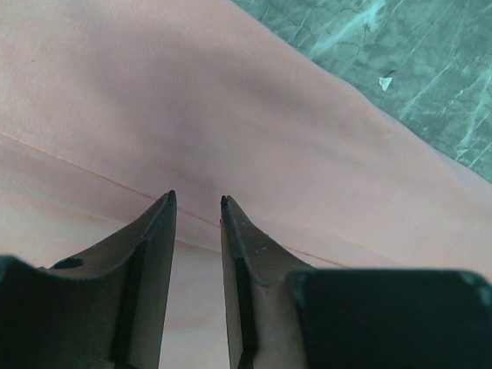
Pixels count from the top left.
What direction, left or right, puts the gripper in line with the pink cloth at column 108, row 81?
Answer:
left
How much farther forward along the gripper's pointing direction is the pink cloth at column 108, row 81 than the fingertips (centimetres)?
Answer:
4.0
